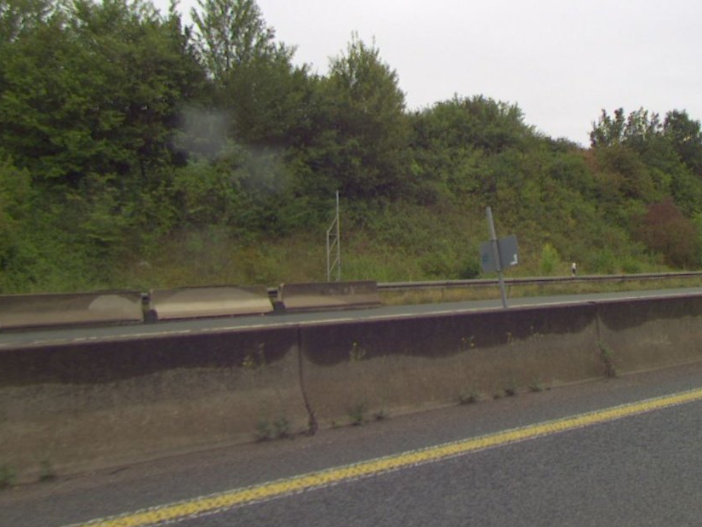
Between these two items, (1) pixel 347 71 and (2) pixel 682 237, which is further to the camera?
(2) pixel 682 237

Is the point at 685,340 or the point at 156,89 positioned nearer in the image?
the point at 685,340

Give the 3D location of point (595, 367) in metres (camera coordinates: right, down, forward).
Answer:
(2.59, 1.06, 8.90)

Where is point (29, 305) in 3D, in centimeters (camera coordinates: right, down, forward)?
(-828, 103, 2216)

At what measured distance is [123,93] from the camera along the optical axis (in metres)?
32.0

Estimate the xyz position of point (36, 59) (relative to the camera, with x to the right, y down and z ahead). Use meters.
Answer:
(-12.17, -7.65, 32.90)

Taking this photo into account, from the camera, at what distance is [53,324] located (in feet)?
73.3

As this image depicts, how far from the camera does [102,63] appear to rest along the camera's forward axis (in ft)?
104

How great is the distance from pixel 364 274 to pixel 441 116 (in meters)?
20.8

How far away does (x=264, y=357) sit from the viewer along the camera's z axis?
6505 millimetres

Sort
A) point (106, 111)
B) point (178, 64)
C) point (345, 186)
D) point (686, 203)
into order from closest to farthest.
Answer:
point (106, 111) < point (178, 64) < point (345, 186) < point (686, 203)

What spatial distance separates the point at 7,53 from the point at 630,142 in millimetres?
42041

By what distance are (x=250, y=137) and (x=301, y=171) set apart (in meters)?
2.70

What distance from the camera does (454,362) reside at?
25.5 feet

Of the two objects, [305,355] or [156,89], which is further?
[156,89]

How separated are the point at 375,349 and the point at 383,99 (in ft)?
118

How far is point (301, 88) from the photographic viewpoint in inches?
1553

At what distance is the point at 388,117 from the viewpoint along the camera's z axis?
40975 millimetres

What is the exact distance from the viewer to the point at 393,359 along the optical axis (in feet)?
24.0

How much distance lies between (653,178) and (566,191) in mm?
8564

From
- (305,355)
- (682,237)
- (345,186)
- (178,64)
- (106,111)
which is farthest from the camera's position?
(682,237)

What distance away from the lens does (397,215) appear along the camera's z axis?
40.8 m

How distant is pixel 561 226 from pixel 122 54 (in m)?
25.6
